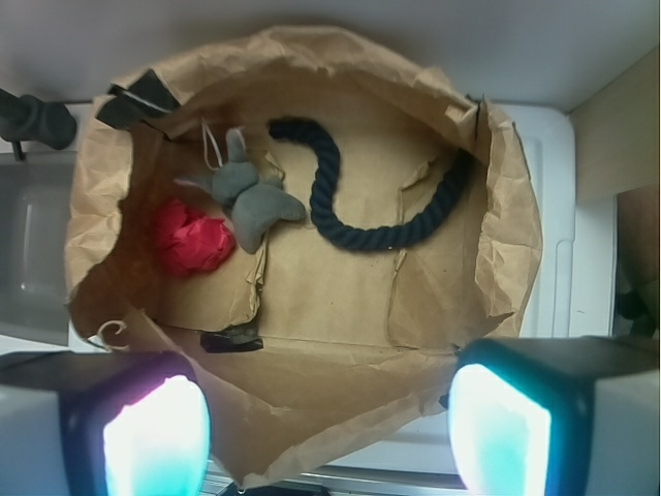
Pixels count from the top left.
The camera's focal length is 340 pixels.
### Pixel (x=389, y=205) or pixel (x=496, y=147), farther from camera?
pixel (x=389, y=205)

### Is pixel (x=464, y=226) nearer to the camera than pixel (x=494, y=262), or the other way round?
pixel (x=494, y=262)

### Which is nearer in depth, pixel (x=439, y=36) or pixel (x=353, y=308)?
pixel (x=439, y=36)

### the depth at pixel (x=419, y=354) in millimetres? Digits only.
239

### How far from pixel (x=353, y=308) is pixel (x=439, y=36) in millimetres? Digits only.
198

